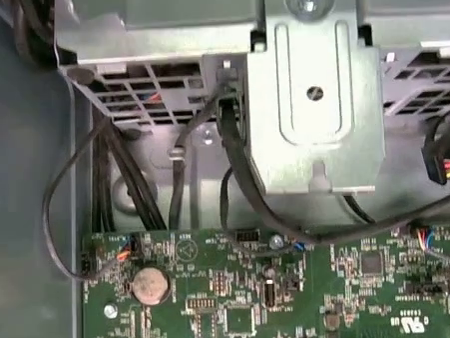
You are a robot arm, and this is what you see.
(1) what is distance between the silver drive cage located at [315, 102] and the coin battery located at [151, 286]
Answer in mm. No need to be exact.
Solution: Roughly 130 mm.
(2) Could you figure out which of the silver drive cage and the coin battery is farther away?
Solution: The coin battery, it's more distant.
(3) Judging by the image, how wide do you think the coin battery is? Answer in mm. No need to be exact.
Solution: About 21 mm, judging by the image.
